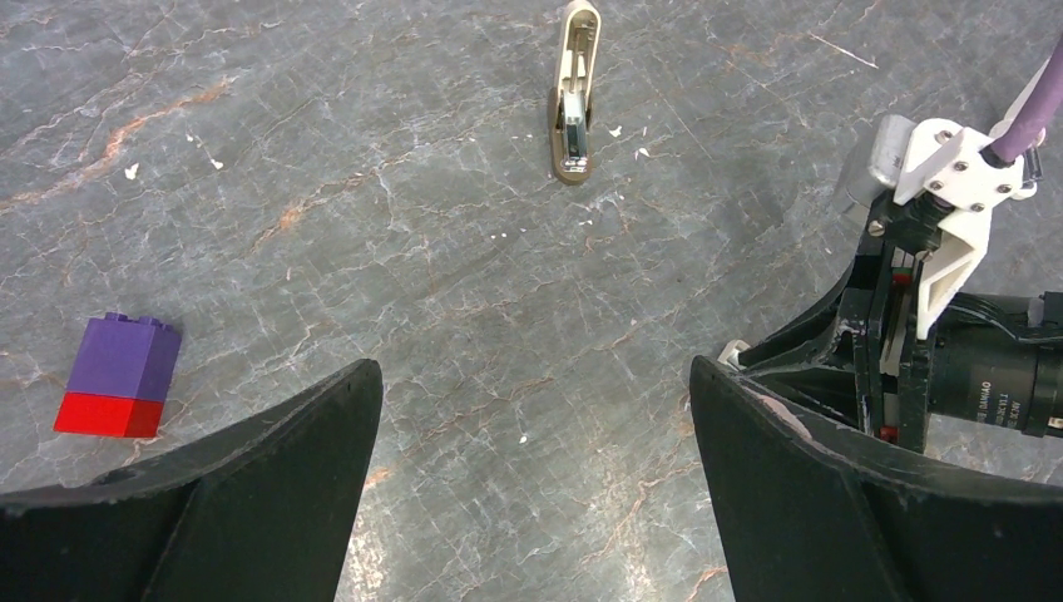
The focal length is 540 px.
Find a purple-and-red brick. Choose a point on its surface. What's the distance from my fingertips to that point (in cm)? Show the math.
Where the fingertips would meet: at (532, 370), depth: about 14.9 cm
Purple-and-red brick: at (117, 391), depth: about 26.8 cm
Ahead = object depth - fingertip depth = 26.8 - 14.9 = 11.9 cm
Right of the fingertips: about -21.0 cm
Down from the fingertips: about 2.6 cm
Straight-line distance = sqrt(ahead^2 + right^2 + down^2) = sqrt(11.9^2 + (-21.0)^2 + 2.6^2) = 24.3 cm
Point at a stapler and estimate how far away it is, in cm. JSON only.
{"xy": [574, 94], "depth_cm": 36.5}
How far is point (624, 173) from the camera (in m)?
0.388
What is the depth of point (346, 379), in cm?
12.4
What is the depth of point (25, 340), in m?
0.294
